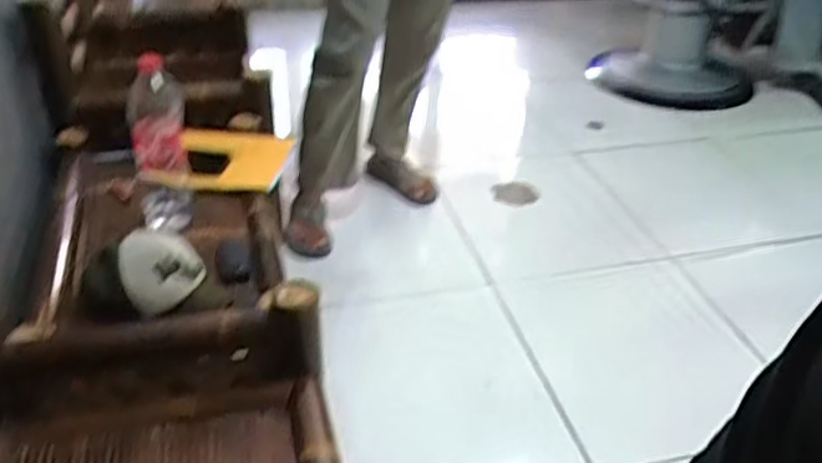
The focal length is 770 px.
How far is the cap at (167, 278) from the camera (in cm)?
120.8
